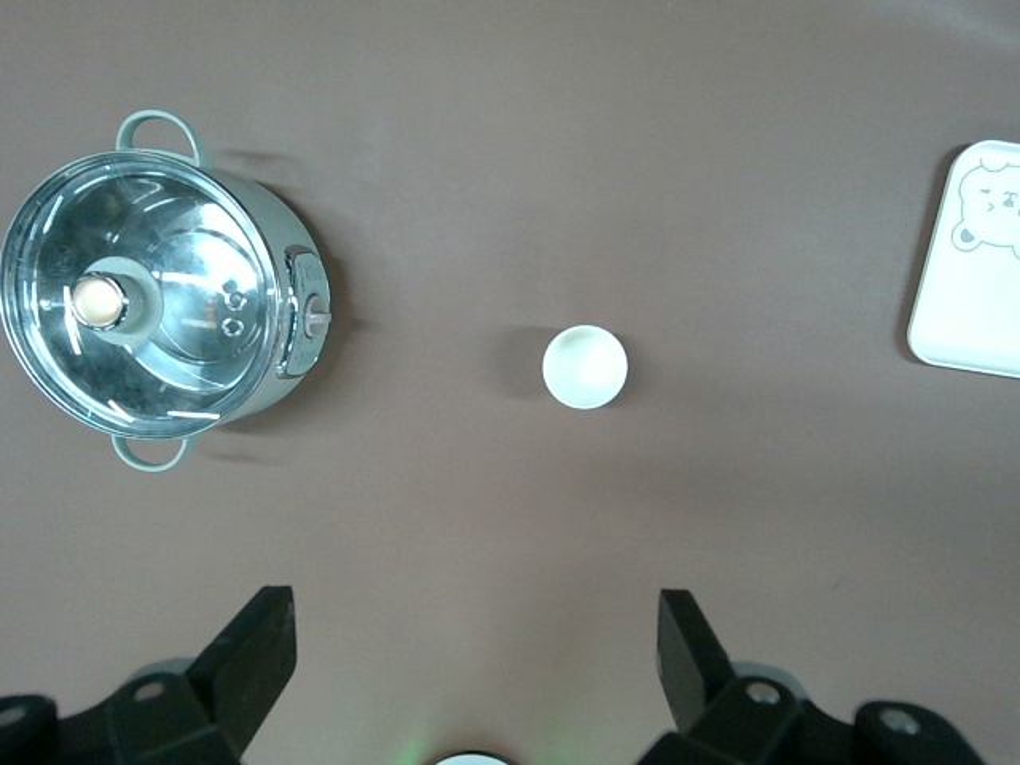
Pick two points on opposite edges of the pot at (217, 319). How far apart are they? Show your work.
Actual size: about 26.1 cm
Edge pixels: (53, 400), (265, 188)
Apparent size = sqrt((265 - 53)^2 + (400 - 188)^2) = 300 px
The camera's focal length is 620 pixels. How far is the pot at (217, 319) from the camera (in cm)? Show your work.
Depth = focal length * actual size / apparent size = 620 * 26.1 / 300 = 53.9 cm
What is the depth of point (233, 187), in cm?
52.0
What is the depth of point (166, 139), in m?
0.622
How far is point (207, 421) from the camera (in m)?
0.532
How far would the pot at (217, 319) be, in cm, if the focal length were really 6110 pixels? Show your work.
Depth = focal length * actual size / apparent size = 6110 * 26.1 / 300 = 531.6 cm
